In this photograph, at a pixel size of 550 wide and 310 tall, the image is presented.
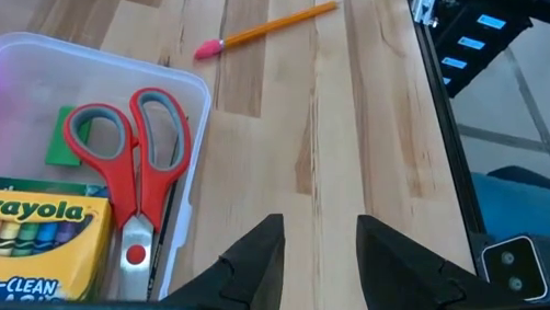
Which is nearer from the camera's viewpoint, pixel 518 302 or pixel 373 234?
pixel 518 302

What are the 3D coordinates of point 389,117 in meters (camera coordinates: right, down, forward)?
(0.107, -0.035, 0.328)

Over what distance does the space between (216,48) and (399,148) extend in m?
0.182

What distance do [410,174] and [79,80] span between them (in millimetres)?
263

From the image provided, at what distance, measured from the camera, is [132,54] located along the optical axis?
291 mm

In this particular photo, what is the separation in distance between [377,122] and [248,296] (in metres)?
0.285

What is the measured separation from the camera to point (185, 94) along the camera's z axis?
9.89 inches

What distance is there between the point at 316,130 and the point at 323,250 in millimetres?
102

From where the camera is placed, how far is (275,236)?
0.284 ft

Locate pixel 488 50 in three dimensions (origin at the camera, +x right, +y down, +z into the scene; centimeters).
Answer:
(34.9, -17.1, 56.7)

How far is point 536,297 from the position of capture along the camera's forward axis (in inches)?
8.51

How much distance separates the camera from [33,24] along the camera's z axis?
0.282 m

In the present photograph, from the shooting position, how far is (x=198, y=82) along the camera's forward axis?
0.247 m

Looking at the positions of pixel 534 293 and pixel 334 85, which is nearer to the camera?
pixel 534 293

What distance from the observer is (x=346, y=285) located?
0.235 metres

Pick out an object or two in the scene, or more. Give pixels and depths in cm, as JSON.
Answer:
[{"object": "scissors", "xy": [153, 195], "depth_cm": 21.1}]

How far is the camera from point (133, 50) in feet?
0.961

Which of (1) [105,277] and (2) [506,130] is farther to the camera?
(2) [506,130]
